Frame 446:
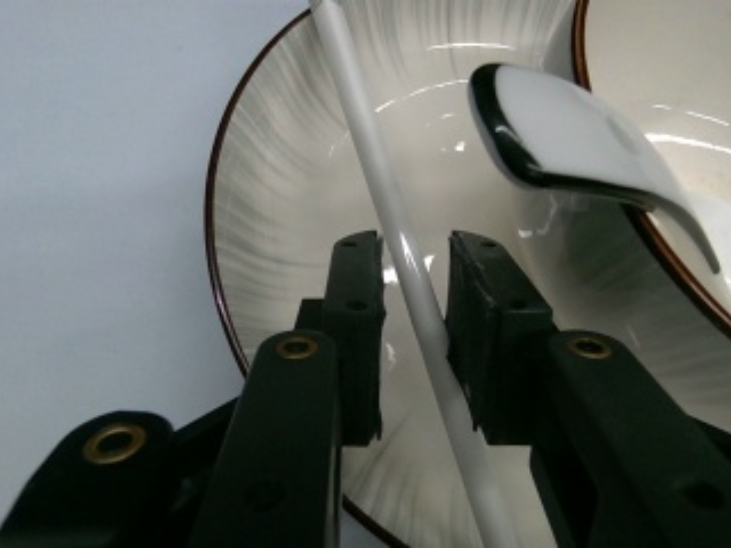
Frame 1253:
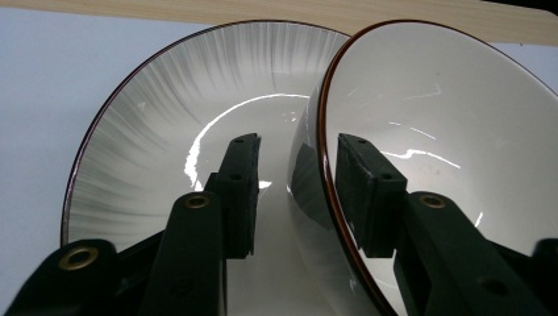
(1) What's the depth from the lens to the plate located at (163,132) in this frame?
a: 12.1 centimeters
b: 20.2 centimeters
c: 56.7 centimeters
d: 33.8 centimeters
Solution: a
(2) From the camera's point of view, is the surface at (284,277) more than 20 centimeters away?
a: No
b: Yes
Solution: a
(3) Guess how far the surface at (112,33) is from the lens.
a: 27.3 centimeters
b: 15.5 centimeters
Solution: b
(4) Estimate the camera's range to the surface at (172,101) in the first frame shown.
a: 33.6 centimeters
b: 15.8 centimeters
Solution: b
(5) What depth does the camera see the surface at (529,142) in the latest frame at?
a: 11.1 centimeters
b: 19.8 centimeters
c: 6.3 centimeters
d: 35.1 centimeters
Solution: a
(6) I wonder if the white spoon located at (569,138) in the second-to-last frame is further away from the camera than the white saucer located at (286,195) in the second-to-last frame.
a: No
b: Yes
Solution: a
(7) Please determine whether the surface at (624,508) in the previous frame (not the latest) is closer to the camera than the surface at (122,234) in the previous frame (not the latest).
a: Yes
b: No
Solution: a
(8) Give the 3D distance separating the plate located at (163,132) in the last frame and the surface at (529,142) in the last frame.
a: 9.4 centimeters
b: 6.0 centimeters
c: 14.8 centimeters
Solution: c
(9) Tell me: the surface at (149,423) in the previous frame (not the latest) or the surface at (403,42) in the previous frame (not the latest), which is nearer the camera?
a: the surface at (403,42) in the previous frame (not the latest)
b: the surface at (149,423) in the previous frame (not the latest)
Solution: b
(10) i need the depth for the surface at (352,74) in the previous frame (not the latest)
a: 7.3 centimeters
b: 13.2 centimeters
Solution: b
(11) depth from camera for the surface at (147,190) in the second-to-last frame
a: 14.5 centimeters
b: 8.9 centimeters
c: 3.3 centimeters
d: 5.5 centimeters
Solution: a
